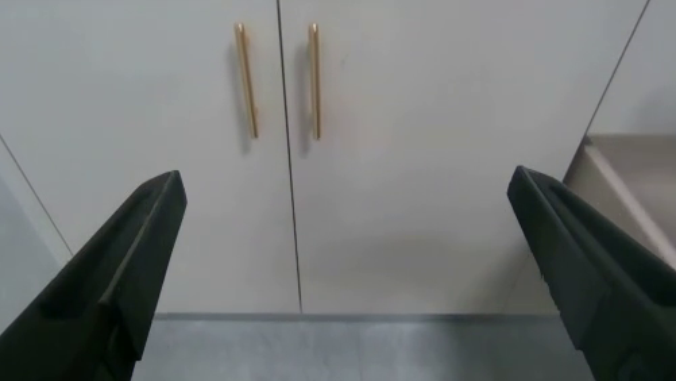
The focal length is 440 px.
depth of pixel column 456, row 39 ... 50.3 cm
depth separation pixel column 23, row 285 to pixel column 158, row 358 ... 22.2 cm
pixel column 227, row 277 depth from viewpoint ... 79.4 cm
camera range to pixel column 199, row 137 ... 58.1 cm
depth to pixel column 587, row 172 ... 63.0 cm
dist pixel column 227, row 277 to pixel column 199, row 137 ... 31.6 cm
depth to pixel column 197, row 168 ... 61.7 cm
